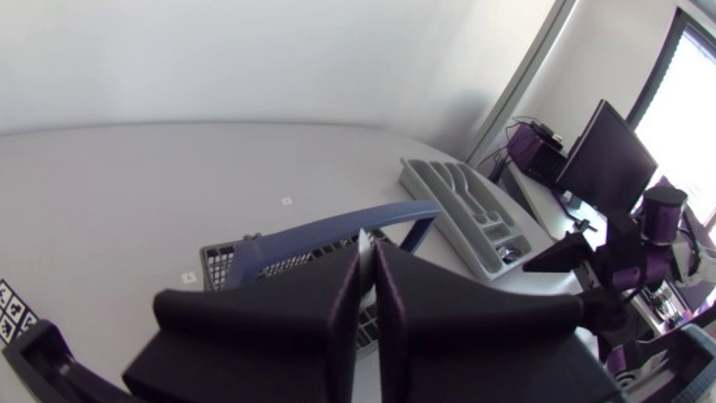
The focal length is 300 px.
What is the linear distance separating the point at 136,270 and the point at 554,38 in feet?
3.96

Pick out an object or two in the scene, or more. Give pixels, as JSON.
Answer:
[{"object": "grey compartmented drawer tray", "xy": [464, 209]}]

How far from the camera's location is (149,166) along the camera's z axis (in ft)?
1.40

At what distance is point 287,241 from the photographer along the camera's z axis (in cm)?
18.1

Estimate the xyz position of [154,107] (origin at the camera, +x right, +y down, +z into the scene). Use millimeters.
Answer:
(-433, -186, 495)

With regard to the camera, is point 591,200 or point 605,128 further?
point 591,200

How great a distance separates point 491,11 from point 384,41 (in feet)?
1.67

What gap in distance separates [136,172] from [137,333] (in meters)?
0.28

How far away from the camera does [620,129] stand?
93.6 cm

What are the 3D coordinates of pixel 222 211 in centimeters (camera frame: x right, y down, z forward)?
(-21.7, 2.0, 43.9)

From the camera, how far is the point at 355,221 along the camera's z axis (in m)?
0.21

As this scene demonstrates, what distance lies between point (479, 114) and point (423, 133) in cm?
41.2

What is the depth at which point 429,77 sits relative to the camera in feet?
3.09

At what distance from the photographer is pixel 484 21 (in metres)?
0.87

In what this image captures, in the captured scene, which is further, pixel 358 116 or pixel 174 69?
pixel 358 116

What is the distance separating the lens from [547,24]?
2.336 ft

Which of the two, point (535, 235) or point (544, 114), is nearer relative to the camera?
point (535, 235)

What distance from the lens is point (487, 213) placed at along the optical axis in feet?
2.43
